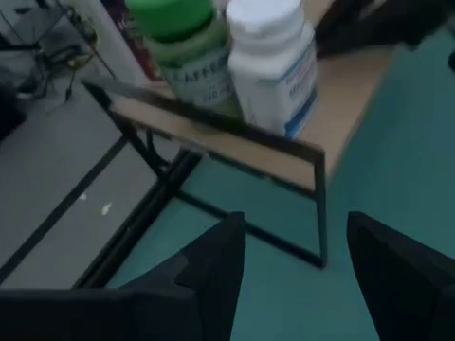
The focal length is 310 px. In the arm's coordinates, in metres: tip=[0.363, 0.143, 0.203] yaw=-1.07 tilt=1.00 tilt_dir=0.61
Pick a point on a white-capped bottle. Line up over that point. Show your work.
White-capped bottle: pixel (271, 60)
Spot straight below the gripper: (320, 332)
Error right in the image ≈ -0.007 m
Error up in the image ≈ 0.091 m
Image right, in the arm's axes = (cos(yaw), sin(yaw)) = (cos(-1.07), sin(-1.07)) = (0.480, -0.877)
Image up, in the arm's axes = (-sin(yaw), cos(yaw)) = (0.877, 0.480)
Move = error right * image right + error up * image up = -0.007 * (0.480, -0.877) + 0.091 * (0.877, 0.480) = (0.076, 0.050) m
New position = tip + move = (0.363, 0.143) + (0.076, 0.050) = (0.439, 0.193) m
Length of the move = sqrt(0.076^2 + 0.050^2) = 0.091 m
Lined up already (within 0.02 m)? 0.091 >= 0.02, so no
